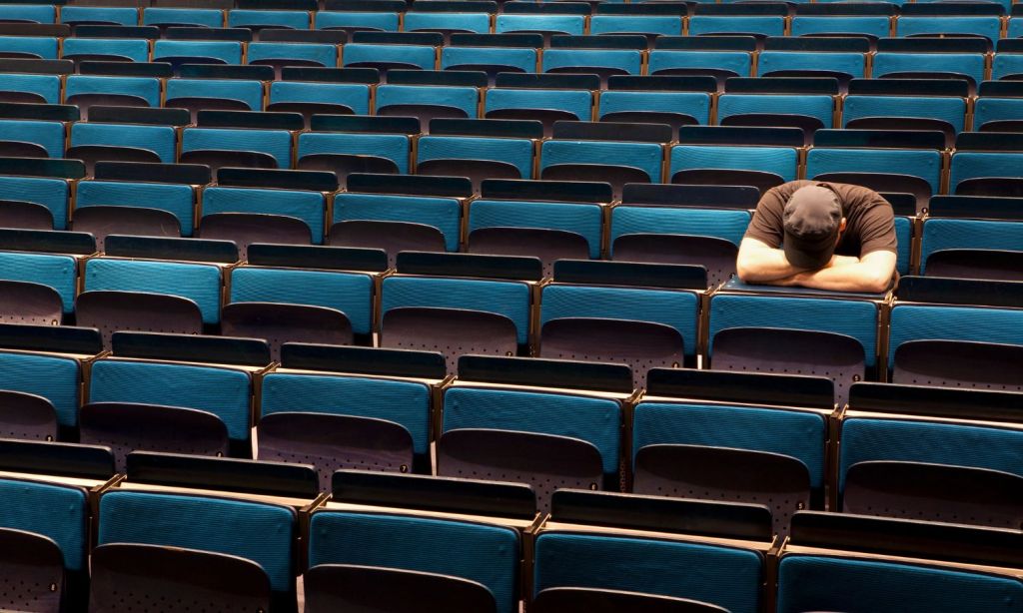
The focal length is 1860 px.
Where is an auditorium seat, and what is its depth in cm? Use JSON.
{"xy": [733, 438], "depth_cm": 488.3}
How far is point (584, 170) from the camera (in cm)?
690.5
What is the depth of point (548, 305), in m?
5.721
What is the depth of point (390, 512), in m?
4.534
